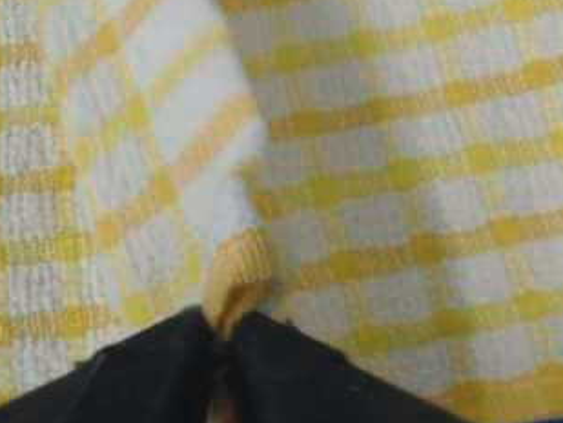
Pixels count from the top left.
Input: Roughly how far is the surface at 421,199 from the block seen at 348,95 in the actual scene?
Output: not in frame
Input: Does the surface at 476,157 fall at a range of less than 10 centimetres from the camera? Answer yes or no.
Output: no
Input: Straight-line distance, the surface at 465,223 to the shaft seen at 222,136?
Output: not in frame
